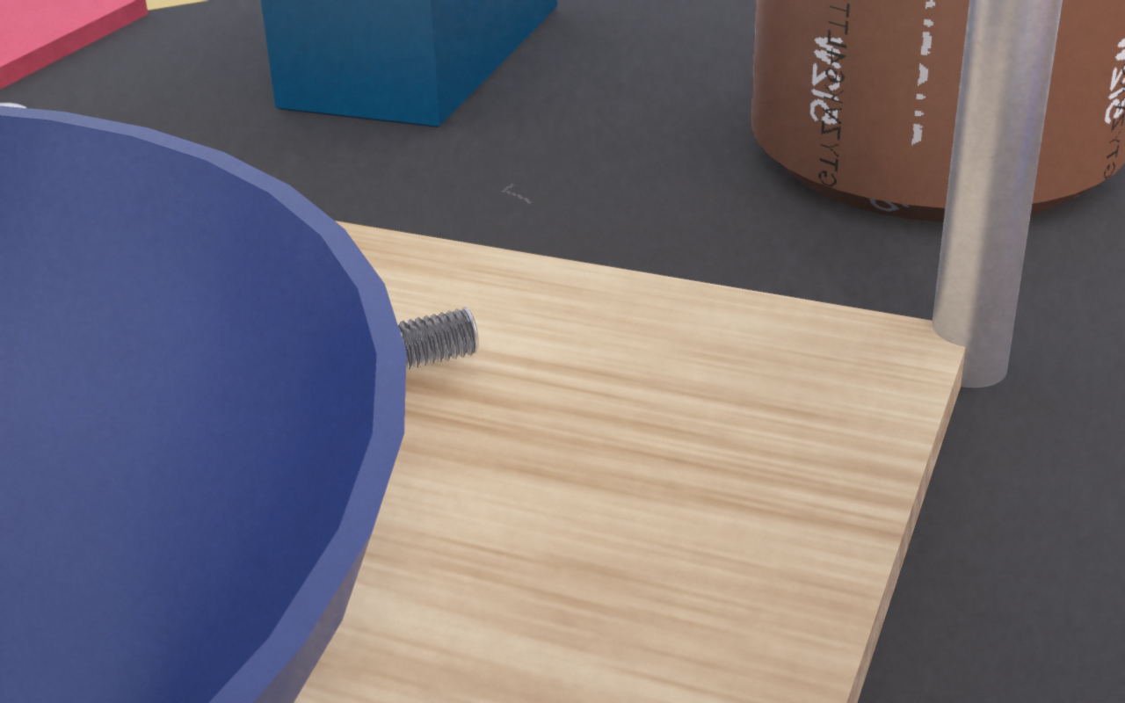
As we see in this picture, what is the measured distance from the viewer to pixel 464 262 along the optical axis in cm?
27.6

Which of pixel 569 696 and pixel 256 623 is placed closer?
pixel 256 623

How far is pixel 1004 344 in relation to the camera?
24.8 cm

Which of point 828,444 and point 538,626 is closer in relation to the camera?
point 538,626

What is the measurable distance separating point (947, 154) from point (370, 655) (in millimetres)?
155

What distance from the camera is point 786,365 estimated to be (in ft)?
0.801

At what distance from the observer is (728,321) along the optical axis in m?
0.256

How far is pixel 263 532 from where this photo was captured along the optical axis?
6.83 inches

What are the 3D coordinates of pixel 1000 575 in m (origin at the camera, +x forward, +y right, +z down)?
(0.211, 0.060, 0.031)

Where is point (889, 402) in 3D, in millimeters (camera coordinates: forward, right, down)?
(234, 50, 8)

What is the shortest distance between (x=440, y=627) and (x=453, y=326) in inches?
2.36

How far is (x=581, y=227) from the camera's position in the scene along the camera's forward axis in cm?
30.3

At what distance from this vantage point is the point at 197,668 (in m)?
0.168

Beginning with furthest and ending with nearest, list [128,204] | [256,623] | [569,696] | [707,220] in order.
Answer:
[707,220] → [128,204] → [569,696] → [256,623]

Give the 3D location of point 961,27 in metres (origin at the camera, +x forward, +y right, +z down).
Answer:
(0.274, 0.071, -0.058)

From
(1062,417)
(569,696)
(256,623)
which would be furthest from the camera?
(1062,417)

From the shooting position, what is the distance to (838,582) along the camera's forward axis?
0.654ft

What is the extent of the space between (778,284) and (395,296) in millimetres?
70

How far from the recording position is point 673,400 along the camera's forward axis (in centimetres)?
23.6

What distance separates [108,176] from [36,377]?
1.16 inches

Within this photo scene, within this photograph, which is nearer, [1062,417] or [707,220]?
[1062,417]

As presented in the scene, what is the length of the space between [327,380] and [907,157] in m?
0.154

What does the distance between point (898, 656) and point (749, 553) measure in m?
0.023
